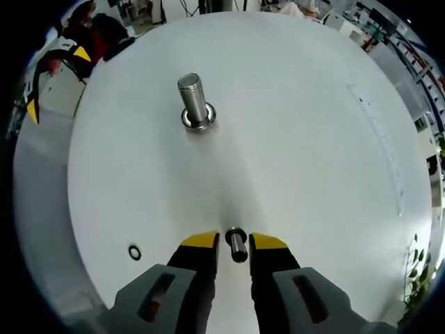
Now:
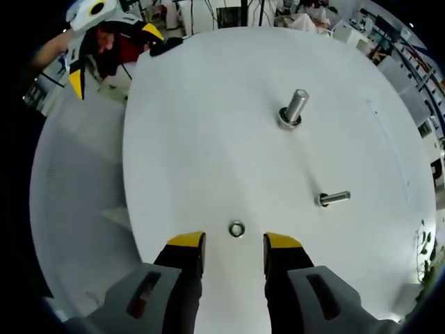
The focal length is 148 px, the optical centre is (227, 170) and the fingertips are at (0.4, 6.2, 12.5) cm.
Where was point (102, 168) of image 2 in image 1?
[57, 179]
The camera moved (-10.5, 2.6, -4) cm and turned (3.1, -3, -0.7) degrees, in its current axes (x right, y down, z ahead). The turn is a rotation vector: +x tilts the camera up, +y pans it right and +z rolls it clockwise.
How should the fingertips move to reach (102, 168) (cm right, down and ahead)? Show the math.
In image 1: (57, 179)
Lens distortion: too large to triangulate
Depth by eye ≈ 17.7 cm
Right of the camera ≈ -20.4 cm
Down from the camera ≈ -0.4 cm
From the fingertips = (right, down, depth) - fingertips = (-20.4, -0.4, 17.7) - (0.4, 6.2, 12.5) = (-20.8, -6.6, 5.2) cm
Between the fingers? no
